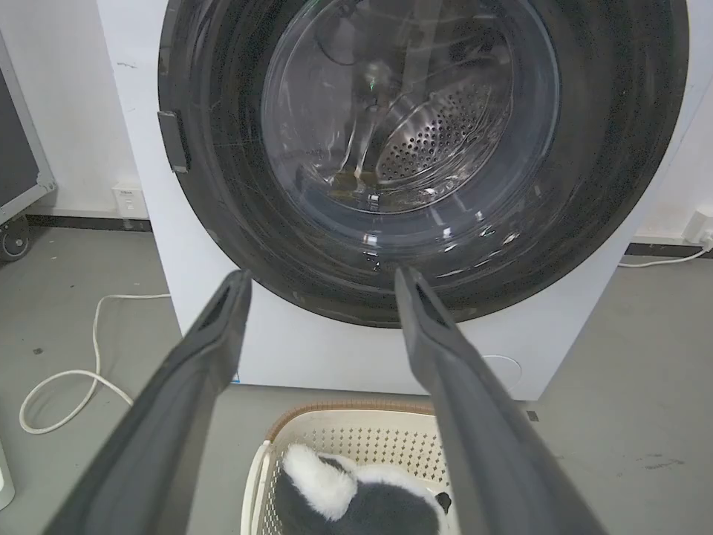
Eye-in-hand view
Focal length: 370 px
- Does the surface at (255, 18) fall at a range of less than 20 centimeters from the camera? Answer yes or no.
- No
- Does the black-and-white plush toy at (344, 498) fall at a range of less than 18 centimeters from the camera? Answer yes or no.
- No
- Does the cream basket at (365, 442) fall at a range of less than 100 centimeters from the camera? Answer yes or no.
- Yes
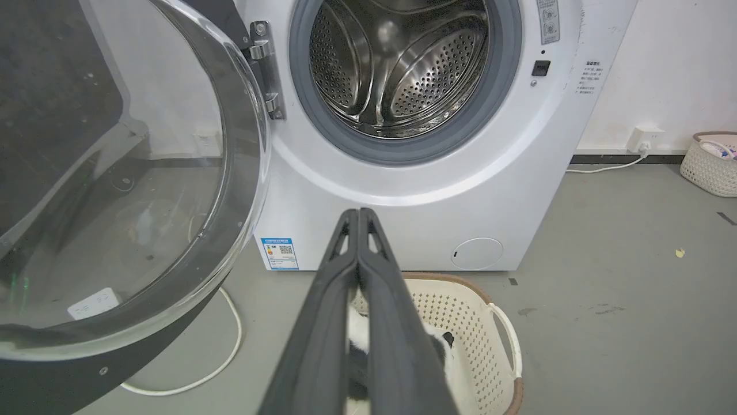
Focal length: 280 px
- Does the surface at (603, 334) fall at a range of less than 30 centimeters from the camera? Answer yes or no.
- No
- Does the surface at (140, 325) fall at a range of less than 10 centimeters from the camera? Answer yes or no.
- No
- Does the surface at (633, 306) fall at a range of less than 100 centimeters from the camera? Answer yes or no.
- Yes
